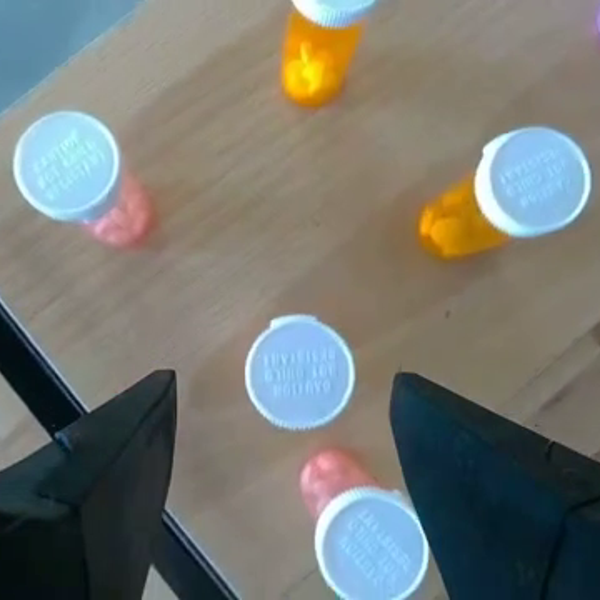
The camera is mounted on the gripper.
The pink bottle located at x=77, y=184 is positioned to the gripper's left.
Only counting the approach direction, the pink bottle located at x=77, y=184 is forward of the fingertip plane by 1.4 inches.
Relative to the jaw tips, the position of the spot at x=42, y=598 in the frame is lower.
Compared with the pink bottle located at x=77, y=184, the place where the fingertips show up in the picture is lower.
